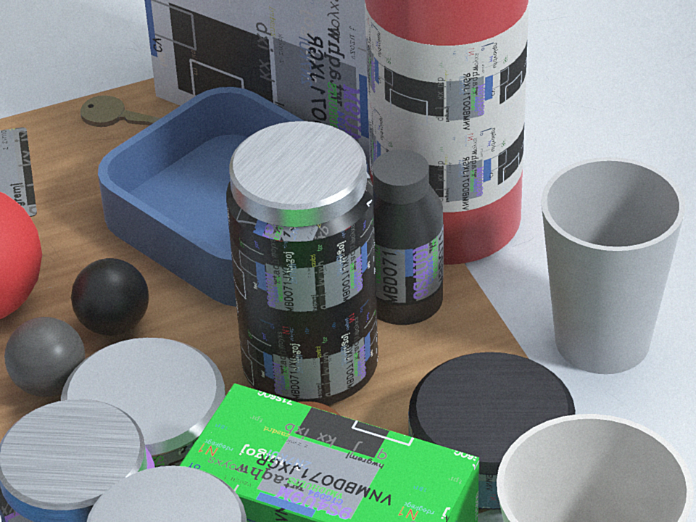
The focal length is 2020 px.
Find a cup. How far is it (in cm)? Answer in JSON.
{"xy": [603, 279], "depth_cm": 103.1}
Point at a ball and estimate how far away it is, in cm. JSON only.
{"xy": [43, 355], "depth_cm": 105.8}
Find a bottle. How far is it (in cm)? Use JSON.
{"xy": [407, 238], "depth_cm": 107.6}
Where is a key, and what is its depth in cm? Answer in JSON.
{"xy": [111, 112], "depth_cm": 126.3}
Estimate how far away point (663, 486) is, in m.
0.947
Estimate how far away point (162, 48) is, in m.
1.247
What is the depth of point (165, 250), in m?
1.149
